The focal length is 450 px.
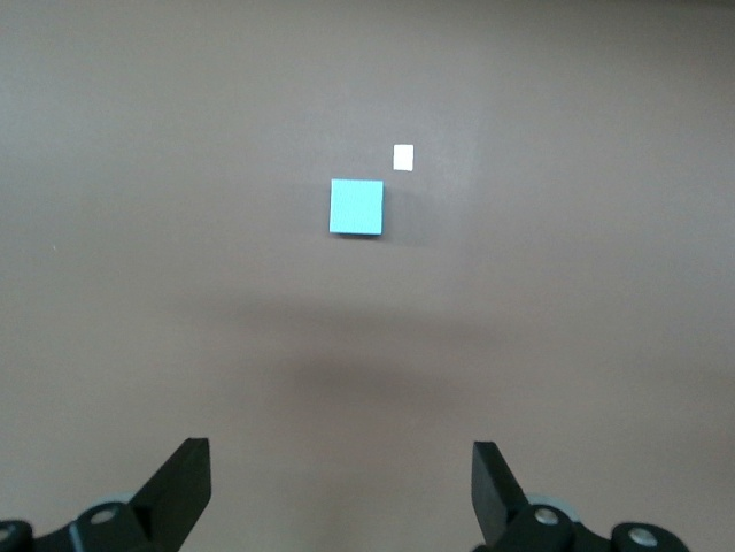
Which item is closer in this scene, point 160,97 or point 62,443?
point 160,97

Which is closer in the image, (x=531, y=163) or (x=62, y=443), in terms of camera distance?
(x=531, y=163)

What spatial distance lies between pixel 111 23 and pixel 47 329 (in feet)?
1.347

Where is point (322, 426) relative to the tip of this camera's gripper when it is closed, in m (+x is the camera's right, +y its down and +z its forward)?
(-0.057, 0.138, 0.449)

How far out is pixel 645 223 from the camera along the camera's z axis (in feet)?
1.852

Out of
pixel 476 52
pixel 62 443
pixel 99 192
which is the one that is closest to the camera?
pixel 476 52

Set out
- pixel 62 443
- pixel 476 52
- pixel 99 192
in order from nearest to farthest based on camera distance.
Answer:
pixel 476 52, pixel 99 192, pixel 62 443

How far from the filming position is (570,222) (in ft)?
1.862

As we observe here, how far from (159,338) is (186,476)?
529mm

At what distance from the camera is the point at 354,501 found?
626mm

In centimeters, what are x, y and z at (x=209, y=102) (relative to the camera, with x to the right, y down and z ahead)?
(-20.5, -22.6, 56.1)

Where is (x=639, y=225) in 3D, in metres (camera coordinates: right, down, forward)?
(0.343, -0.070, 0.565)

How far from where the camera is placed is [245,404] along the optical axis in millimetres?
613

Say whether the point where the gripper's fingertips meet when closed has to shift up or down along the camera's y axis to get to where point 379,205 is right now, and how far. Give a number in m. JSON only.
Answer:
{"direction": "up", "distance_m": 0.152}

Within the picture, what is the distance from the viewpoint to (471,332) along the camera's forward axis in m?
0.590

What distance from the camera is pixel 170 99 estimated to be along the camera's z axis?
0.562 meters

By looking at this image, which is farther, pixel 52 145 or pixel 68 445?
pixel 68 445

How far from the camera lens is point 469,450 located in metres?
0.611

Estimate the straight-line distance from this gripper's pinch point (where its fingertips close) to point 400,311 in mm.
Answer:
428

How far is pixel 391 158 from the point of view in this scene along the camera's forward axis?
22.22 inches

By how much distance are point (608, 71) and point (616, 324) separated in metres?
0.319

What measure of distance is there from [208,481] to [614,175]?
0.581 m

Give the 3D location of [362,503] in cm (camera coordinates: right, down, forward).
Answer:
(-1.2, 31.4, 62.6)

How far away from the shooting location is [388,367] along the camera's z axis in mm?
599

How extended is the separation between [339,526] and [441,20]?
688 mm

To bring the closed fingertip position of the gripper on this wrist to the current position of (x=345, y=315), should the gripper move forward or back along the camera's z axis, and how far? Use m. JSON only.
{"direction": "forward", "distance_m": 0.428}

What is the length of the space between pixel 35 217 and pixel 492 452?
67.5 cm
